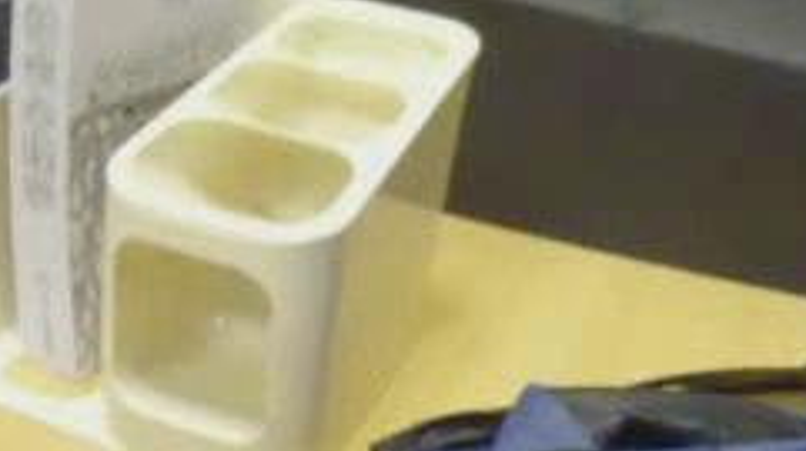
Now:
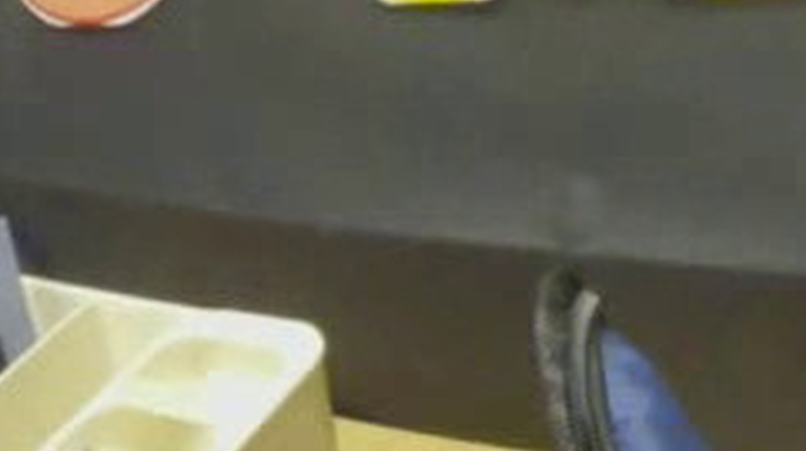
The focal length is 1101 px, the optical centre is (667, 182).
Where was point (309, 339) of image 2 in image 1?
[463, 36]
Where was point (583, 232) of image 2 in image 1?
[645, 11]
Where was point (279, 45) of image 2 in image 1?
out of view
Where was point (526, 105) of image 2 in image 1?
out of view
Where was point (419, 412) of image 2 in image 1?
hidden
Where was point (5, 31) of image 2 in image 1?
out of view
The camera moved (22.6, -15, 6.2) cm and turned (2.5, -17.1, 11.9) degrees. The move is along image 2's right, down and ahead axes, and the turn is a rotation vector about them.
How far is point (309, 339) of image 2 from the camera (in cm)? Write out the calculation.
Match in image 1: (463, 36)
Lens distortion: too large to triangulate
Depth ≈ 52.6 cm
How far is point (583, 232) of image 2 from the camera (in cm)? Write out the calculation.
Match in image 1: (645, 11)
Lens distortion: too large to triangulate
Depth ≈ 67.1 cm
